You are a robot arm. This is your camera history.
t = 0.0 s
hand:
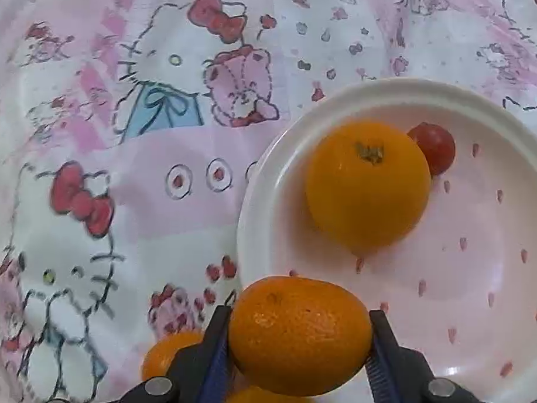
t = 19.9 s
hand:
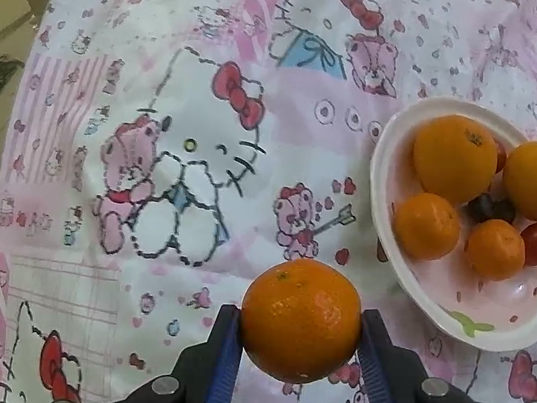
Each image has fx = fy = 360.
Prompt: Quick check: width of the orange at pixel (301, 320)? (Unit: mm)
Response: 39 mm

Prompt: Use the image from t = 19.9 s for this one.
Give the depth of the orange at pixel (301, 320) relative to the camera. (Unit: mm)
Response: 105 mm

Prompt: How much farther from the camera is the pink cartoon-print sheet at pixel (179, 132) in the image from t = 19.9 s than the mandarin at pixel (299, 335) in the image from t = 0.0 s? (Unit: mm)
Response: 108 mm

